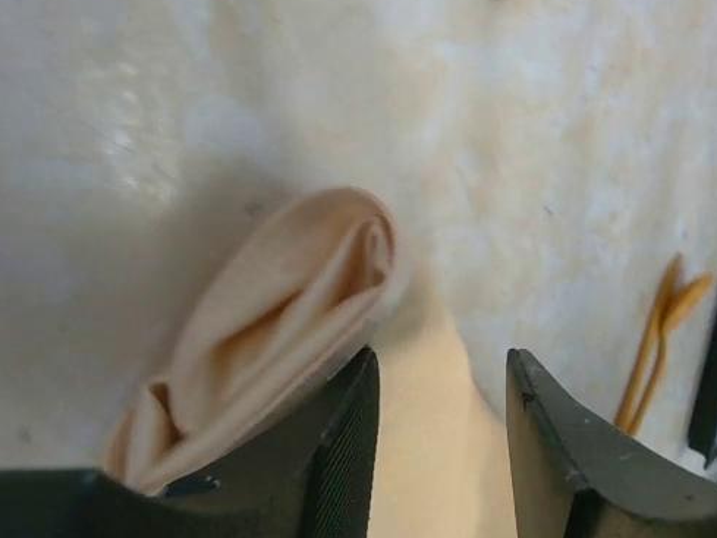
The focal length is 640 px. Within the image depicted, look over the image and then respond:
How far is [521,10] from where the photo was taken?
0.641ft

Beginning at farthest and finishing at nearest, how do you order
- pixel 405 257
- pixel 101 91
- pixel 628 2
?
pixel 628 2 > pixel 405 257 > pixel 101 91

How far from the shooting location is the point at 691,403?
442mm

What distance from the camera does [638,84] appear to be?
0.261 m

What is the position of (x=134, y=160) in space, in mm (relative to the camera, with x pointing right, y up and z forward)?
(-42, 21, 129)

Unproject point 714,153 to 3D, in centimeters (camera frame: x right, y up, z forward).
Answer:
(20.6, 6.8, 34.4)

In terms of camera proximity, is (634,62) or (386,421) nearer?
(386,421)

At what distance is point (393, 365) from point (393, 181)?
56mm

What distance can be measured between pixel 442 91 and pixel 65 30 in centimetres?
9.9

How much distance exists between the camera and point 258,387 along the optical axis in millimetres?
145

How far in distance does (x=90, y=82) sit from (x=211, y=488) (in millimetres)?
80

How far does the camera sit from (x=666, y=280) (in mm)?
340

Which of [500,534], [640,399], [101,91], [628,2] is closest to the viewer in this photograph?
[101,91]

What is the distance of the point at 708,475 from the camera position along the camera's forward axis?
534mm

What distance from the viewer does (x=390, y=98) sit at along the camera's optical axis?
169 mm

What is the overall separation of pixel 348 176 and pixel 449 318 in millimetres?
68

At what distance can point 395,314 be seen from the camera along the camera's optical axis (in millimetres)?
190

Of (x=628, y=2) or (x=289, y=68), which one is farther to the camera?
(x=628, y=2)

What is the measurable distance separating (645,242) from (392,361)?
0.607ft

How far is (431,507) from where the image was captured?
0.722 feet

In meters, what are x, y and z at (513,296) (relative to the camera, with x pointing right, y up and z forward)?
(0.059, -0.011, 0.236)

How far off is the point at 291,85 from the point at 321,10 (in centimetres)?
1.9

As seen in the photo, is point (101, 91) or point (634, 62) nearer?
point (101, 91)
